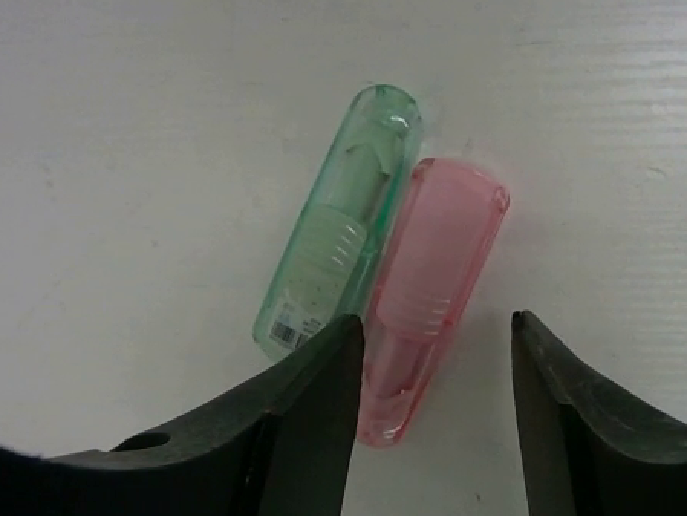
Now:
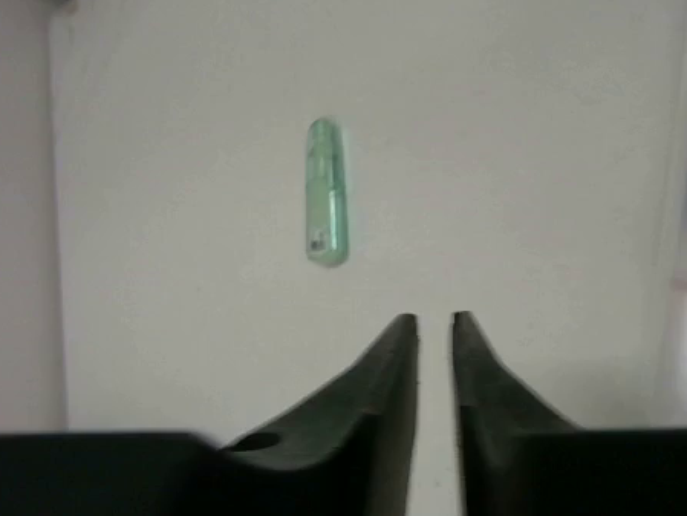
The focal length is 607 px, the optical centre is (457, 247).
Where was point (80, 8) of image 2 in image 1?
out of view
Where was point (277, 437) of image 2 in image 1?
on the gripper
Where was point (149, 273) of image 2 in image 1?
out of view
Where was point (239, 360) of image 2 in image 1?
hidden
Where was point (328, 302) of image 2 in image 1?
hidden
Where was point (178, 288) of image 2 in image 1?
out of view
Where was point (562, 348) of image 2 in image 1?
out of view
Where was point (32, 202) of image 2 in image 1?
out of view
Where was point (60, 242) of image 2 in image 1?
out of view
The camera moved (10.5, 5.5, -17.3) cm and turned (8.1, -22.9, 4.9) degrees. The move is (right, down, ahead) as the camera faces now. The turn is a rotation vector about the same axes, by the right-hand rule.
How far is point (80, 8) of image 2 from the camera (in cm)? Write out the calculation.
Same point in image 1: out of view, so can't triangulate
Depth by eye ≈ 55.6 cm
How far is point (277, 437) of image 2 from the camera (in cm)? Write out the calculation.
Same point in image 1: it moves with the camera, so can't triangulate
Depth by eye ≈ 7.5 cm
